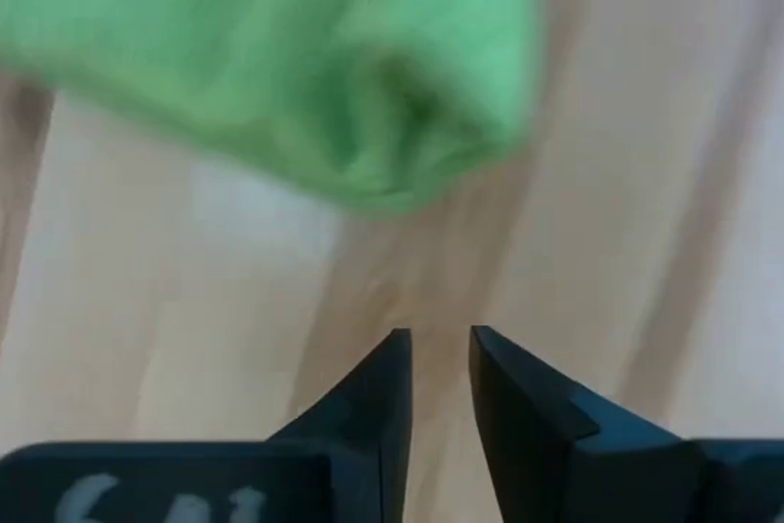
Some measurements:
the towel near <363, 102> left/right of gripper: Left
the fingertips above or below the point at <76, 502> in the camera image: Above
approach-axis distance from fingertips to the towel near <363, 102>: 3.8 cm
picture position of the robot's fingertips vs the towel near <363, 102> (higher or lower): Lower
